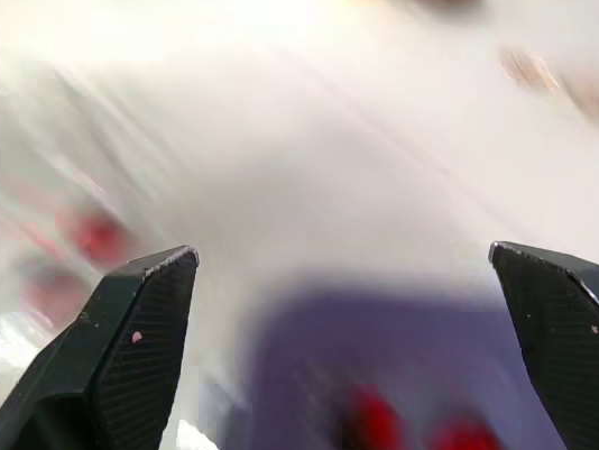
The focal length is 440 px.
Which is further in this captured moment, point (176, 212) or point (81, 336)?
point (176, 212)

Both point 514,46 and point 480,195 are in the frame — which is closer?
point 480,195

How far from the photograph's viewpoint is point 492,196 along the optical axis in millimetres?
332

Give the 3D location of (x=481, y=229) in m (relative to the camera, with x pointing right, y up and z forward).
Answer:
(0.131, -0.003, 0.314)

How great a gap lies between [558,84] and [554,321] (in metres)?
0.409

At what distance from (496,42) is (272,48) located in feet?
0.746

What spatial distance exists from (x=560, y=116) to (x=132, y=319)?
42.1 centimetres

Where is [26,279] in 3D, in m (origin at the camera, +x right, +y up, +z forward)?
(-0.173, -0.035, 0.281)

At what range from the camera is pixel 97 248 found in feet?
0.961

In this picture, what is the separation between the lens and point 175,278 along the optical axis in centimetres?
9.0

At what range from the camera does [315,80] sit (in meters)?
0.397

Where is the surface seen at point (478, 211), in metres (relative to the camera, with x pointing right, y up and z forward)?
(0.133, 0.010, 0.323)

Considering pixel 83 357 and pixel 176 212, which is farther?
pixel 176 212

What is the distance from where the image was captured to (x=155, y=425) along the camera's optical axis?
7.5cm

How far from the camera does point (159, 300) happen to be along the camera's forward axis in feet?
0.262

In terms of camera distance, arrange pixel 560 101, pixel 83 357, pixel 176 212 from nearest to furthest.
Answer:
pixel 83 357, pixel 176 212, pixel 560 101

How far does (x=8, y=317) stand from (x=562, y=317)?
0.975 ft

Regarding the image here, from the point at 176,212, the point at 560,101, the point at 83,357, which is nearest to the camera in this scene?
the point at 83,357

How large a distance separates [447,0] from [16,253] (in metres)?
0.471

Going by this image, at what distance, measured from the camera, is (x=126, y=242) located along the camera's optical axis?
0.295 metres

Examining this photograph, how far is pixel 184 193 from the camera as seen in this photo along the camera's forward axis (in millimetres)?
320

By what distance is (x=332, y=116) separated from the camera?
0.373 m
